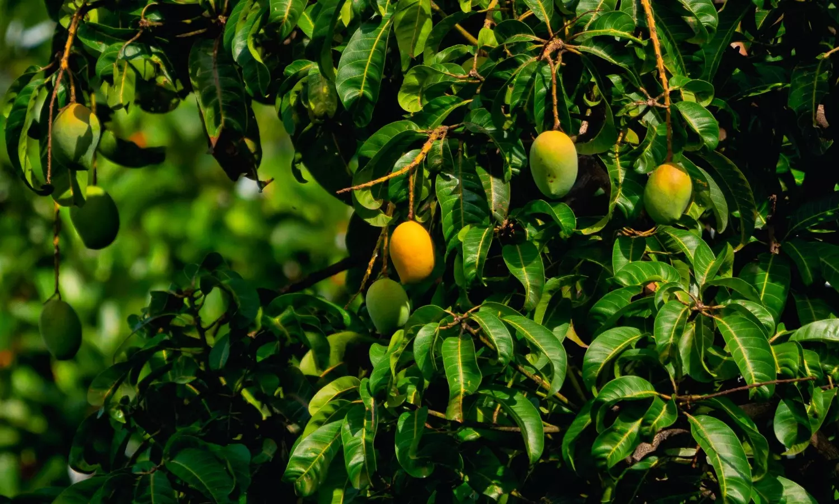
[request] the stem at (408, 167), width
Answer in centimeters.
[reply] 1 centimeter
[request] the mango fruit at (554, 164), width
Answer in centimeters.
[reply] 6 centimeters
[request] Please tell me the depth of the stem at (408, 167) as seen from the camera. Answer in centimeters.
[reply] 186 centimeters
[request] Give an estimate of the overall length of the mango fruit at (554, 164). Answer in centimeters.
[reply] 9 centimeters
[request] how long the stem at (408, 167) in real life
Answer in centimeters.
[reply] 19 centimeters
